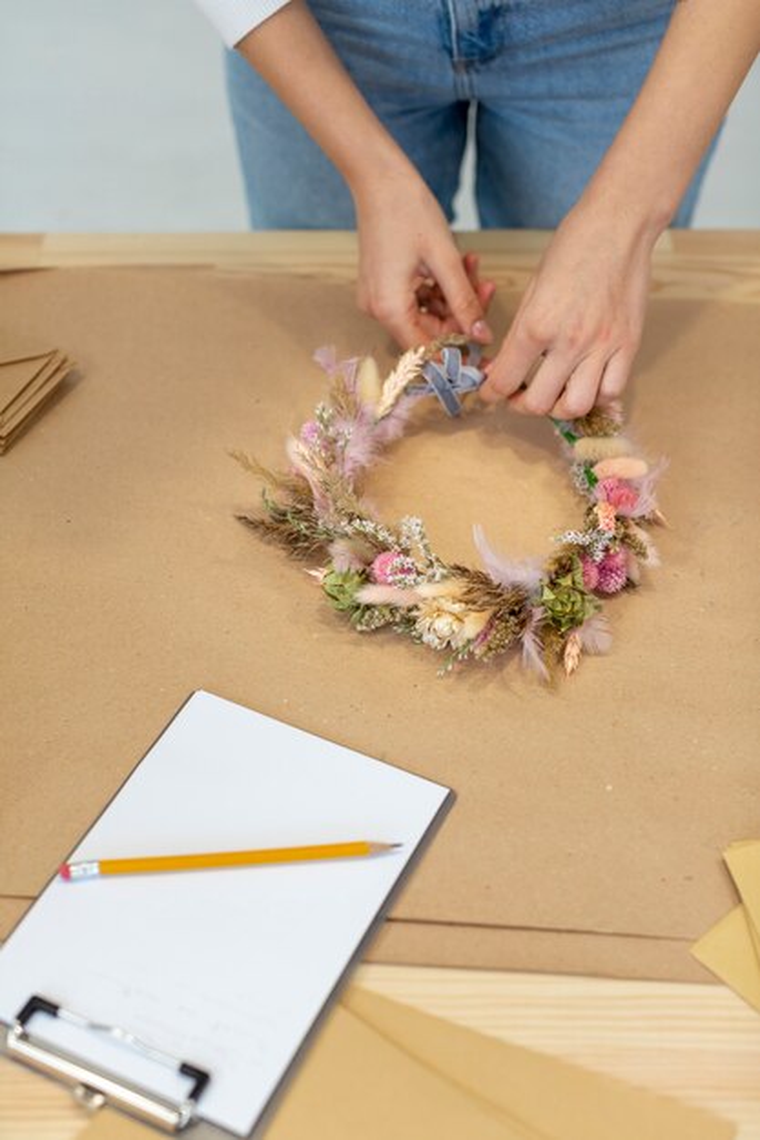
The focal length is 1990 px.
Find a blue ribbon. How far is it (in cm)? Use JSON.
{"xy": [451, 377], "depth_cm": 130.1}
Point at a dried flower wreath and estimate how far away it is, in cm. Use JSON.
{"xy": [407, 554], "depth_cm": 120.8}
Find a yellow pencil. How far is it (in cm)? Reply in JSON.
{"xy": [226, 858], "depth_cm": 108.8}
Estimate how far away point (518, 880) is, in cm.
108.8
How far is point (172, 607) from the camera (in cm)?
121.4
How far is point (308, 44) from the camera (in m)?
1.32
